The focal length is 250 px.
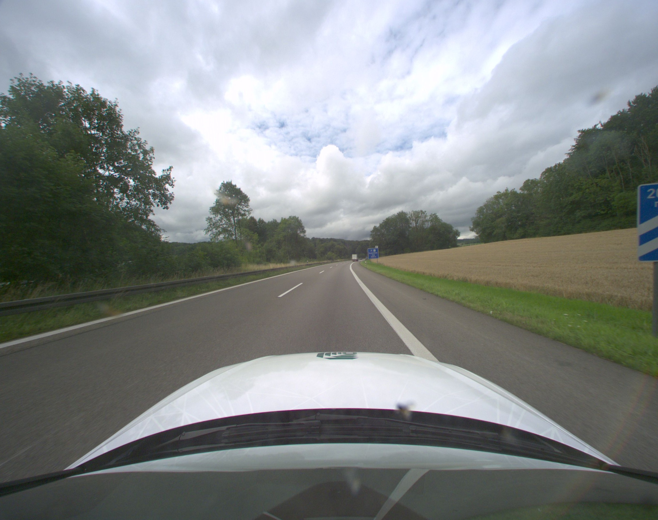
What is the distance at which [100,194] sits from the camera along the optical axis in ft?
35.1

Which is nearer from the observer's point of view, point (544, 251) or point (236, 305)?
point (236, 305)

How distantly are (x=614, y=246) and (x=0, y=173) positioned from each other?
42757mm

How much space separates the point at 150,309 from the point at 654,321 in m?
14.0

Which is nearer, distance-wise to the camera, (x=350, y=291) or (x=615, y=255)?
(x=350, y=291)

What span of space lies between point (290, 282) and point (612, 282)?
55.4 ft

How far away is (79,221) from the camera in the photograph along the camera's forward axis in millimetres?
9185

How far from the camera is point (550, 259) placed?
24066 millimetres

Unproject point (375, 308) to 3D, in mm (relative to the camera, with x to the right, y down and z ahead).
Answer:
(1299, 1534, 7682)

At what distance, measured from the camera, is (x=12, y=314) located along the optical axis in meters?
5.48

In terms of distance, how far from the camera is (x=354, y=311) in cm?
731

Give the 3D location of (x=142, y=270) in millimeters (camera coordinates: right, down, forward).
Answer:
(-10335, 618, 13294)

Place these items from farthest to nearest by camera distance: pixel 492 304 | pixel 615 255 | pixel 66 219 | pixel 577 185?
pixel 577 185
pixel 615 255
pixel 66 219
pixel 492 304

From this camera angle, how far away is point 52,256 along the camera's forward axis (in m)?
8.32

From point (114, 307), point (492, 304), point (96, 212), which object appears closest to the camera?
point (492, 304)

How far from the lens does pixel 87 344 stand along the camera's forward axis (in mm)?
4686

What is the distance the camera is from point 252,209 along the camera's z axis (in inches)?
2301

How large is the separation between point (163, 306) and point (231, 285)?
7013 mm

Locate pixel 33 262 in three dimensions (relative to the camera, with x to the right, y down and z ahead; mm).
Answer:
(-9140, 133, 7506)

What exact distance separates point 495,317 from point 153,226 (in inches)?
806

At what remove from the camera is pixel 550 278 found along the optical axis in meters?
14.4

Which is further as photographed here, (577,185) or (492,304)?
(577,185)

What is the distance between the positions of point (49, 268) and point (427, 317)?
467 inches
